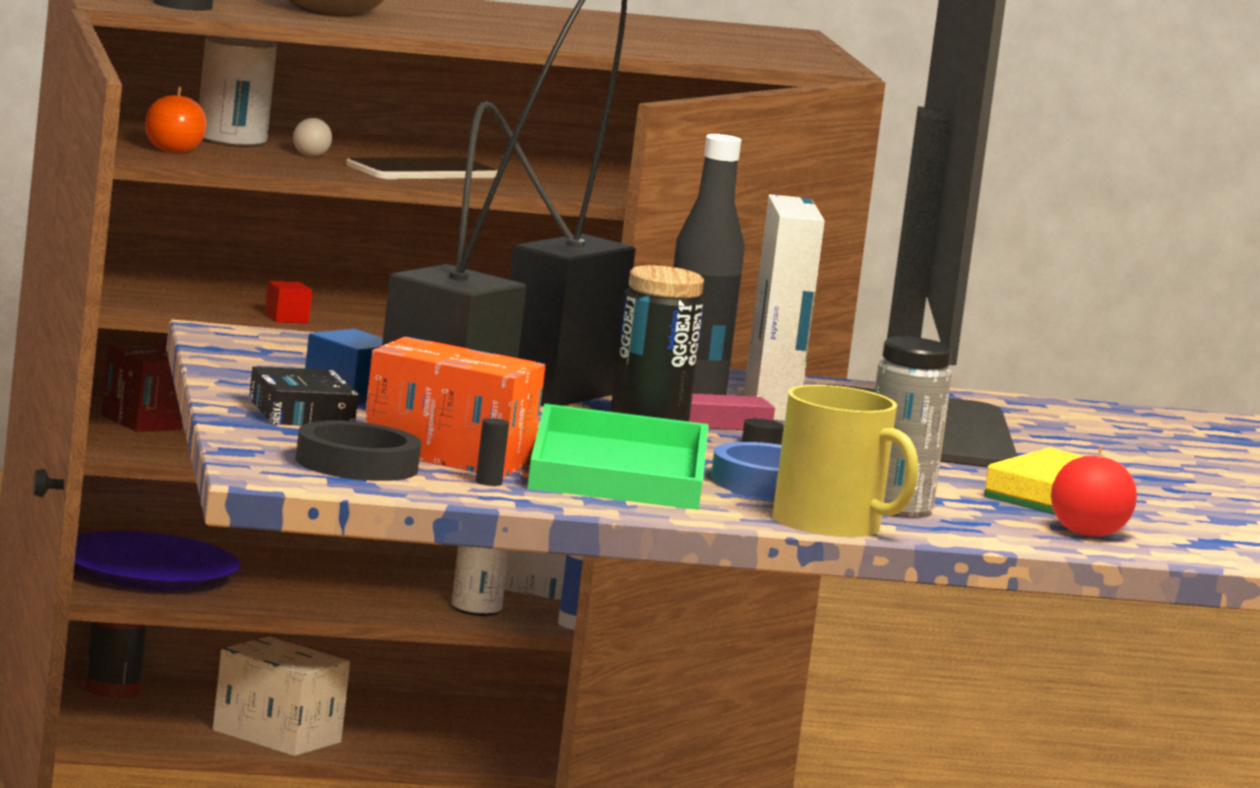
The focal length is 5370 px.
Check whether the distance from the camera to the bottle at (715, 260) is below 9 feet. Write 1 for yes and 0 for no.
0
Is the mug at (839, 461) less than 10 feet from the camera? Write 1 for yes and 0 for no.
0
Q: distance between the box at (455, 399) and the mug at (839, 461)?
That's roughly 1.0 feet.
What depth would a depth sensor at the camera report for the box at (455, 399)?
The box at (455, 399) sits about 14.2 feet away.
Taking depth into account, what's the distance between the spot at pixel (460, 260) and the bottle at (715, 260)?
About 0.9 feet.
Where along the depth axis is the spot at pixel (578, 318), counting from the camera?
It's 15.1 feet away.
